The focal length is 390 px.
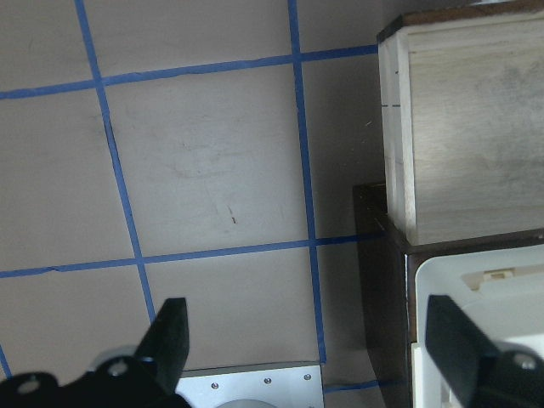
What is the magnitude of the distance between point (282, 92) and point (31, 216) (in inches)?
14.30

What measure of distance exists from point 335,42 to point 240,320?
38.3cm

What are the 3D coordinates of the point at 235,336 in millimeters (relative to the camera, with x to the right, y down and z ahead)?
(-54, 186, 560)

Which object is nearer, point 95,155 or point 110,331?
point 95,155

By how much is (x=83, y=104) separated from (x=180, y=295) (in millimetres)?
276

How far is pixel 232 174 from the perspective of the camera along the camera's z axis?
0.502m

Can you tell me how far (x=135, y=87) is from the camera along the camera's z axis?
1.557ft

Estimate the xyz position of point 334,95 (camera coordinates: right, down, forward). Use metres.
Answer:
(0.073, -0.134, 0.479)

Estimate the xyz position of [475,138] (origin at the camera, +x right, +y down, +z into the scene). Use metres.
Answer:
(0.185, -0.062, 0.362)

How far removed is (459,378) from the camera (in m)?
0.112

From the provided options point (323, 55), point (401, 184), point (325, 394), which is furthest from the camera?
point (325, 394)

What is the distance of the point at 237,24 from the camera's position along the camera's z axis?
0.457 metres

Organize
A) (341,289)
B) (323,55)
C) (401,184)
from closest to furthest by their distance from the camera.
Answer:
1. (401,184)
2. (323,55)
3. (341,289)

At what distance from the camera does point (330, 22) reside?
458 mm

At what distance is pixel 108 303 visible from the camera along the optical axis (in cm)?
54.6

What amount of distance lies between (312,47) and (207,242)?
278 millimetres

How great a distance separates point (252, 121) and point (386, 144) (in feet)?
0.584

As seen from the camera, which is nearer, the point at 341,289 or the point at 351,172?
the point at 351,172

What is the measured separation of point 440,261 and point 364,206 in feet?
0.488

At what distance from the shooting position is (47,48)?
1.520 ft

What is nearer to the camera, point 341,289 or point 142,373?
point 142,373

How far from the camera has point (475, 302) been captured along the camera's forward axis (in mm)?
258

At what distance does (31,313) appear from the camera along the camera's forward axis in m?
0.549
